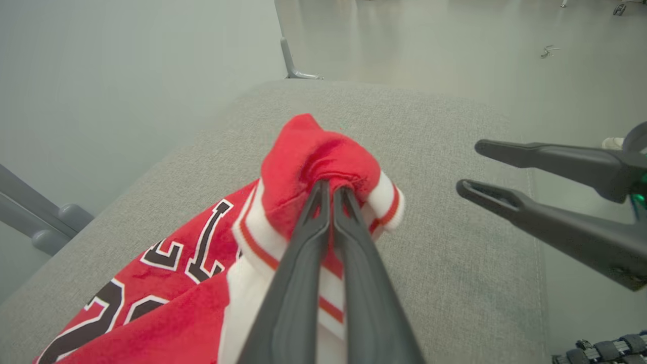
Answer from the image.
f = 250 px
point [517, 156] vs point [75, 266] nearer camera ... Point [517, 156]
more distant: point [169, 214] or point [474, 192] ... Point [169, 214]
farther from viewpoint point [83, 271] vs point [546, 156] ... Point [83, 271]
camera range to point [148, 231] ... 24 centimetres
